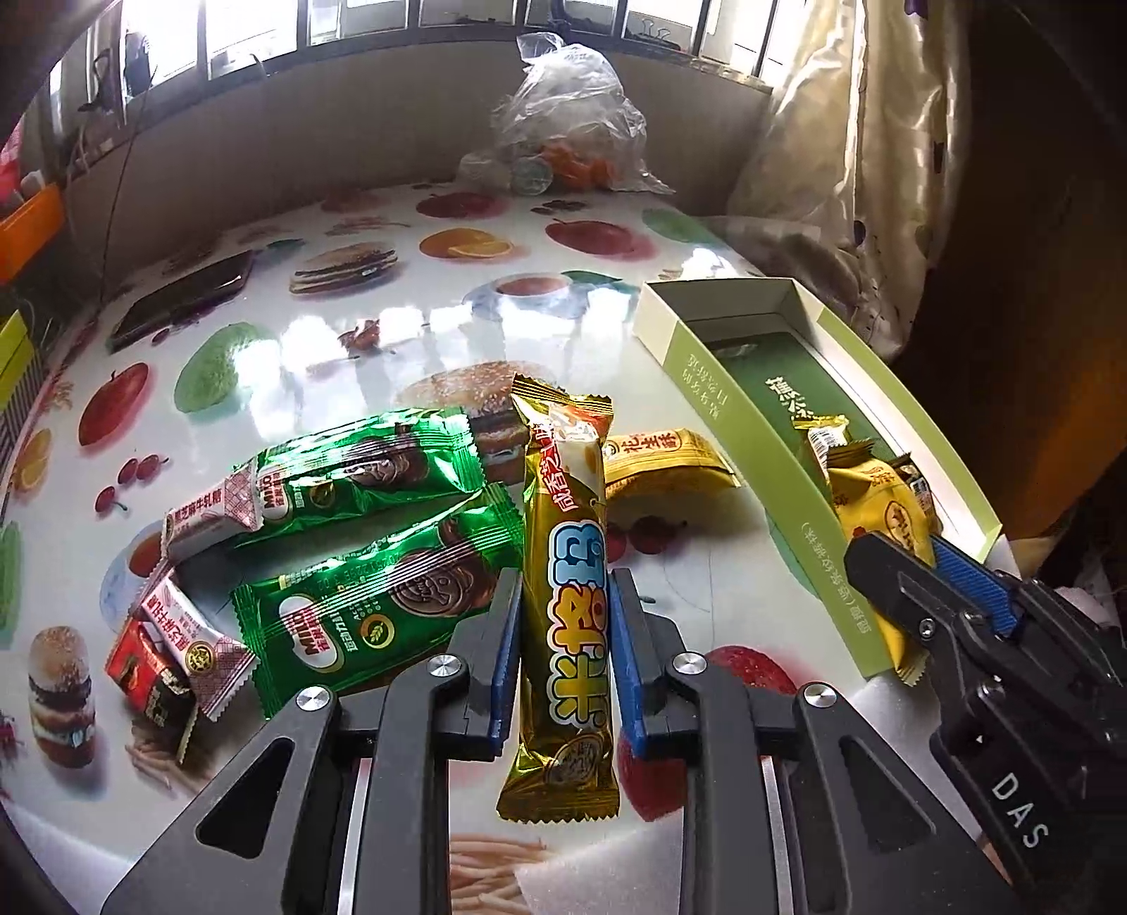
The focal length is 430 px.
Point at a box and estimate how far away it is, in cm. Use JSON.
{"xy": [796, 357], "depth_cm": 27.1}
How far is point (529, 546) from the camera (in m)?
0.115
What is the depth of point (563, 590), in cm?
10.6
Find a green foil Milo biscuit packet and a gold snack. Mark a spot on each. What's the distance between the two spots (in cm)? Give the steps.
Green foil Milo biscuit packet: pixel (358, 468), depth ≈ 16.8 cm
Gold snack: pixel (675, 459), depth ≈ 18.1 cm
Gap across the image ≈ 13.4 cm
Depth gap = 18.1 − 16.8 = 1.3 cm
Straight-line distance = √(gap across the image² + depth gap²) = √(13.4² + 1.3²) = 13.5 cm
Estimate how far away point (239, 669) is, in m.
0.117
